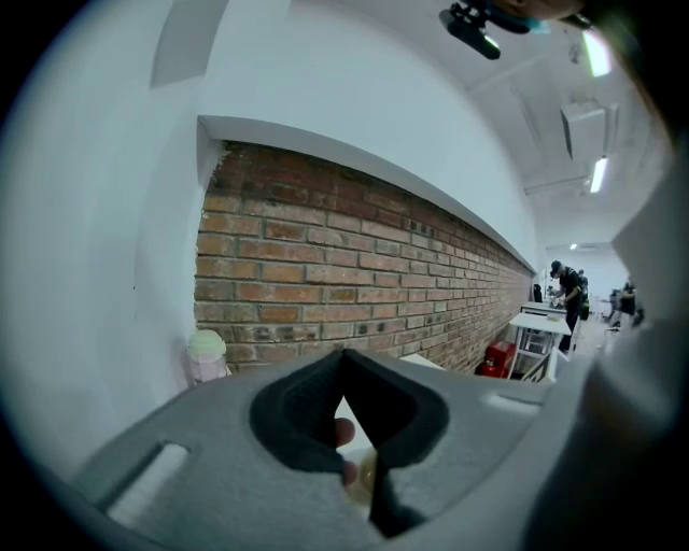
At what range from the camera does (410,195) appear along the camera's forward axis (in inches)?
25.06

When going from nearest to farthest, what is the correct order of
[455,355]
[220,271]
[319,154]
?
1. [220,271]
2. [319,154]
3. [455,355]

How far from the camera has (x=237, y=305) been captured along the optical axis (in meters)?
0.383

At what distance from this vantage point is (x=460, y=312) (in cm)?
83.0

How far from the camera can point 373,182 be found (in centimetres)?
55.3

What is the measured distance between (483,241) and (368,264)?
1.071m

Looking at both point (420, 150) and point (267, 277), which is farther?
point (420, 150)

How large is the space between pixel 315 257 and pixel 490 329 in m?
1.625

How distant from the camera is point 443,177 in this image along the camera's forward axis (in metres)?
0.508

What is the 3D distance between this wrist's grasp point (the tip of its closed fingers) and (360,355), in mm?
15

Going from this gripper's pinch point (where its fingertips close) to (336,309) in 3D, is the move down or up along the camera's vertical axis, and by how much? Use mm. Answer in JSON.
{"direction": "down", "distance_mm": 63}

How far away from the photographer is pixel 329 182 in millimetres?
485

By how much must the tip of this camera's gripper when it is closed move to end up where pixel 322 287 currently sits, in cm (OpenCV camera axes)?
(-7.4, -0.8, 37.2)

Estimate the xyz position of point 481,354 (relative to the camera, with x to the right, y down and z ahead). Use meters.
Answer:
(1.187, 0.710, 1.066)

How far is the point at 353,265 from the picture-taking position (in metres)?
0.527

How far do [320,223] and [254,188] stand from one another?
8.50 inches

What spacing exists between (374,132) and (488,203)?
816 millimetres

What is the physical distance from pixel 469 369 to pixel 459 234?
41.60 inches

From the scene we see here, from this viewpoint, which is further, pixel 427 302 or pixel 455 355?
pixel 455 355

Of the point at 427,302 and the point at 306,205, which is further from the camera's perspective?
the point at 427,302

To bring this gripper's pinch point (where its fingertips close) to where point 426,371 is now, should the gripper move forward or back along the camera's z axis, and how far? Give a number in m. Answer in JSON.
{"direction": "back", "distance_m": 0.039}

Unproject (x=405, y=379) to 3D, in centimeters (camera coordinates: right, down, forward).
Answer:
(2.8, 5.0, 6.5)

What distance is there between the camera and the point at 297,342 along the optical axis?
454 mm

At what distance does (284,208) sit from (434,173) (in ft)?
1.718

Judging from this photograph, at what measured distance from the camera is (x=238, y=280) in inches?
15.14

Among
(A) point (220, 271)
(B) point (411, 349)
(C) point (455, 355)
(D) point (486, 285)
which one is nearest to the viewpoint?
(A) point (220, 271)

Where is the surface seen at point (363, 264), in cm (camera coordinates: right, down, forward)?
(6.4, -2.9, 54.2)
